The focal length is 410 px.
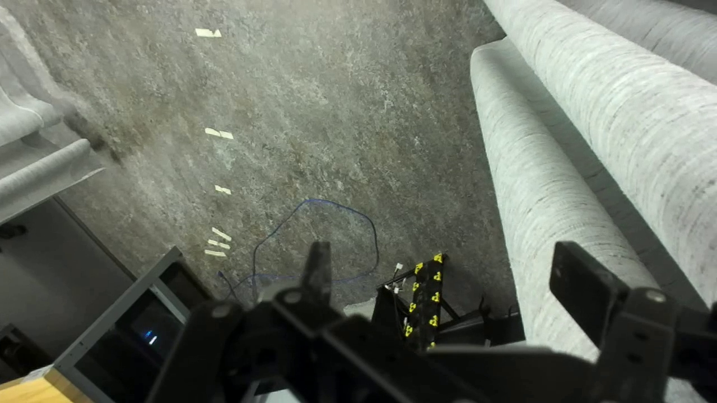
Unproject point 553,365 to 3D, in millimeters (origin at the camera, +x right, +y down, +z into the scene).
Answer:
(43, 36, 91)

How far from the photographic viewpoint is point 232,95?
1.50 m

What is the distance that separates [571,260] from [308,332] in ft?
0.32

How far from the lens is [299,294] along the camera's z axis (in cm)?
11.7

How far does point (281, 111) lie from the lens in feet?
4.86

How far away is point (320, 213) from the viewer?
1689 millimetres

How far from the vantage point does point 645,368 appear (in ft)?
0.26

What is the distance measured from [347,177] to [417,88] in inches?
16.95

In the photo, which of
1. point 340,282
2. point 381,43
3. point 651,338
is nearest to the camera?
point 651,338

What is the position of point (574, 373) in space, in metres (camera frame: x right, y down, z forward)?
(0.046, 0.036, 0.088)

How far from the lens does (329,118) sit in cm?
144.8

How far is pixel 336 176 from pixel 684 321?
1.47m

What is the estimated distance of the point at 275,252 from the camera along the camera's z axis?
73.27 inches

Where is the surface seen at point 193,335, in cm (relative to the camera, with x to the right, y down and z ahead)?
(-4.0, 3.2, 9.9)

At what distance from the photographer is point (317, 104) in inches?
56.30

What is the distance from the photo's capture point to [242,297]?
2062mm

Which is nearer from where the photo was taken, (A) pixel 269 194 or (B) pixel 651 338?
(B) pixel 651 338

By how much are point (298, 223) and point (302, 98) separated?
1.818 feet

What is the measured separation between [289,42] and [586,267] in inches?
53.06

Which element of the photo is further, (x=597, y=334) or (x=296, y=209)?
(x=296, y=209)

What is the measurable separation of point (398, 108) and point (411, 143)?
13.2 centimetres

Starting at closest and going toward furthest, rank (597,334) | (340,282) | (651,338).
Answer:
1. (651,338)
2. (597,334)
3. (340,282)

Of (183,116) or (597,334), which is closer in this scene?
(597,334)
